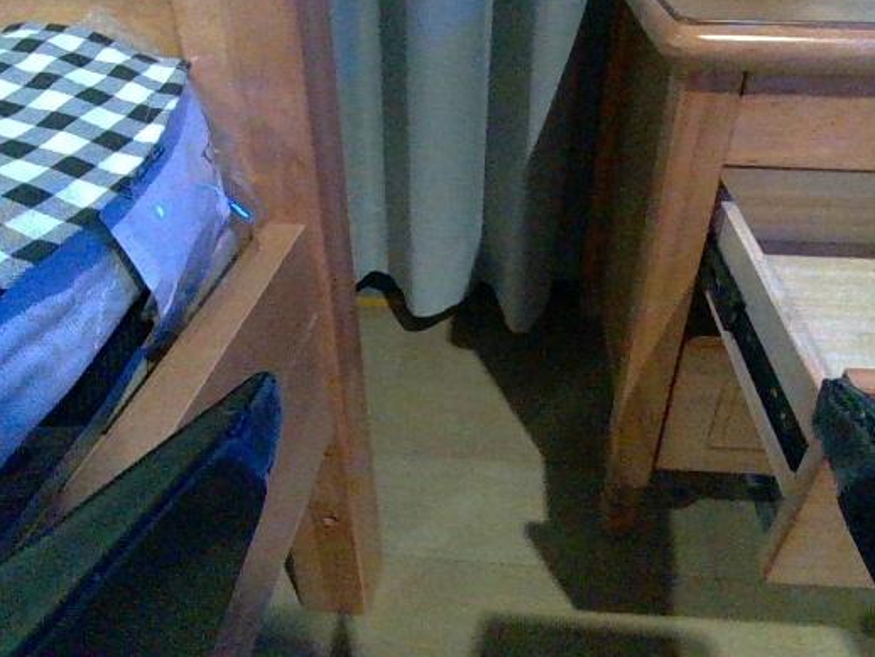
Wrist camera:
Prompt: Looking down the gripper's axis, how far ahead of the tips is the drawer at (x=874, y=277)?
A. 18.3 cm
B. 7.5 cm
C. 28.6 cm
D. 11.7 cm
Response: C. 28.6 cm

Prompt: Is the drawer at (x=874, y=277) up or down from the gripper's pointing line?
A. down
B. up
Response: A. down

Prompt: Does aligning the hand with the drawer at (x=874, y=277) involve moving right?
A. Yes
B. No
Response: A. Yes

